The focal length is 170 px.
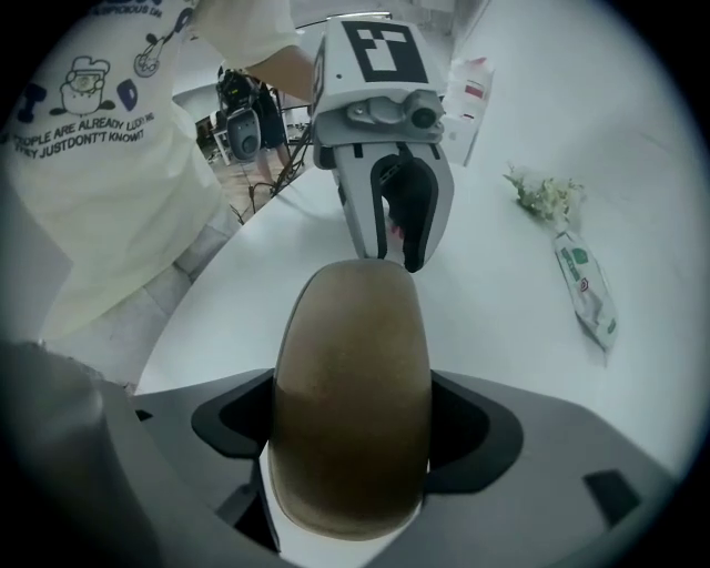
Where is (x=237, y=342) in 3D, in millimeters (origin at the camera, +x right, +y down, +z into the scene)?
(-96, 47, 120)

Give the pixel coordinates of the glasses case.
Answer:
(350, 333)

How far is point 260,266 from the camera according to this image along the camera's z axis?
0.507 feet

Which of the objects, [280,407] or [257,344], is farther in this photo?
[257,344]

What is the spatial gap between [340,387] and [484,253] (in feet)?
0.721

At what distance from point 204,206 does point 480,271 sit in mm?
354

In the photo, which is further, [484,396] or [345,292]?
[345,292]

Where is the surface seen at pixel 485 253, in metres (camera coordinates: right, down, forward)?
(0.165, -0.041, 0.177)

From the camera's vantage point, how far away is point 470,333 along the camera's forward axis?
5.07 inches

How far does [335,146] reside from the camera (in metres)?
0.096

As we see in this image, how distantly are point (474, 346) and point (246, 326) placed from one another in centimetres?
19.6

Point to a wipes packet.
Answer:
[588,288]

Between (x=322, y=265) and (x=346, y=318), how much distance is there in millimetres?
91

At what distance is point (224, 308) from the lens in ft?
0.433

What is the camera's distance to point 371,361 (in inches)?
2.58

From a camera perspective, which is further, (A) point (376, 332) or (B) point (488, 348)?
(B) point (488, 348)

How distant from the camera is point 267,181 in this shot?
5.593 feet

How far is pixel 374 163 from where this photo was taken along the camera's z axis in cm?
10.4

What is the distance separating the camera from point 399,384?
6.1cm
